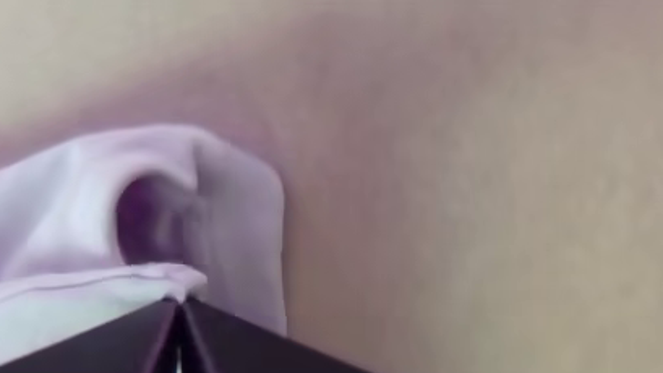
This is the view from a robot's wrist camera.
Prompt: Distance of the spot at pixel <64, 54> from camera < 0.2 m?
A: No B: Yes
Response: B

Prompt: From the camera, how far is the spot at pixel <136, 359>?
A: 0.064 m B: 0.039 m
Response: A

Prompt: Tell me how far into the scene the spot at pixel <81, 216> sits, measured from the camera.
A: 0.076 m B: 0.132 m
Response: B

Prompt: Quick one: depth of the spot at pixel <333, 255>?
A: 0.354 m B: 0.077 m C: 0.036 m D: 0.166 m
Response: D

Prompt: The spot at pixel <164, 78> — depth?
A: 0.300 m B: 0.158 m
Response: B

